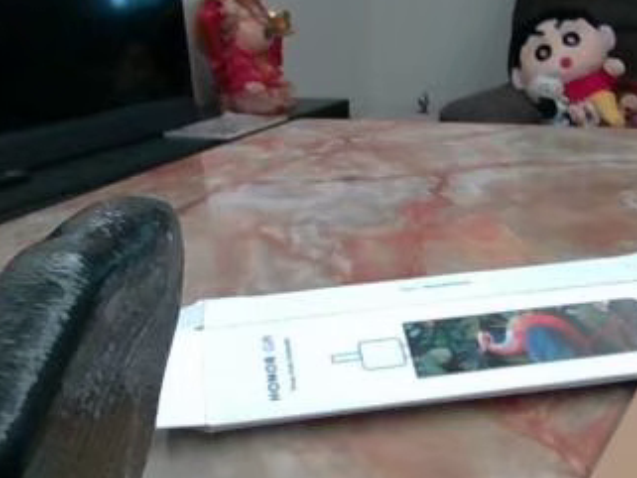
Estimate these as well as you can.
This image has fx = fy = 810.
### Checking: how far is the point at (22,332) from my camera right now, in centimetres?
6.5

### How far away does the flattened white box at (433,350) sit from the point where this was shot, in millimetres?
399

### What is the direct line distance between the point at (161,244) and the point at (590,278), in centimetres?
38.6

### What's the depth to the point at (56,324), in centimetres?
6.6

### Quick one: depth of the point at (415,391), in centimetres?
38.1

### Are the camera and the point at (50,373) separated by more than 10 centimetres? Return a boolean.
False

